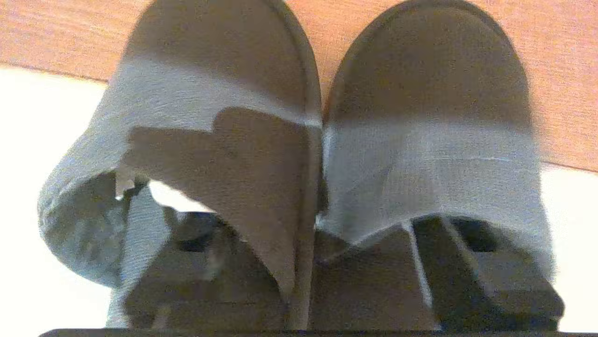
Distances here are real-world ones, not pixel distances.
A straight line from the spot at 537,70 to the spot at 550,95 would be 0.7 in long.
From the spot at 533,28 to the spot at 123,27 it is 9.4 in.
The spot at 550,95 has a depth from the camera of 7.0 in.
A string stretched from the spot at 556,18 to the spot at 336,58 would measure 5.4 in.
